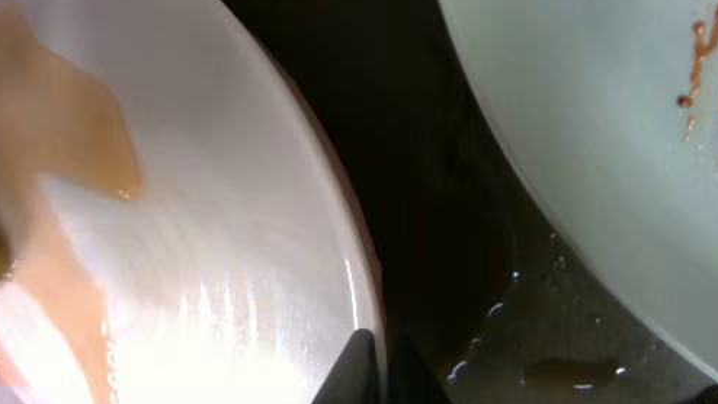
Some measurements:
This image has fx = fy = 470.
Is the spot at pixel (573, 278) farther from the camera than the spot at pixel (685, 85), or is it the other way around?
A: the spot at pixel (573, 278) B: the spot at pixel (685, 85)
A: the spot at pixel (573, 278)
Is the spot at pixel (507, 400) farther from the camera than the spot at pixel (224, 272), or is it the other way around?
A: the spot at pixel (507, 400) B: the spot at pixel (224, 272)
B: the spot at pixel (224, 272)
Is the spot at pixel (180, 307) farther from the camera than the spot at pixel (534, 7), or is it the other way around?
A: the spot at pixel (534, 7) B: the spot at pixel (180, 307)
B: the spot at pixel (180, 307)
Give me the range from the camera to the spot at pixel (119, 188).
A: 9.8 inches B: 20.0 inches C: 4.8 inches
C: 4.8 inches
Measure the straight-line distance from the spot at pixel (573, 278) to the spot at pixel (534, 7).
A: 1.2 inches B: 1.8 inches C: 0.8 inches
B: 1.8 inches
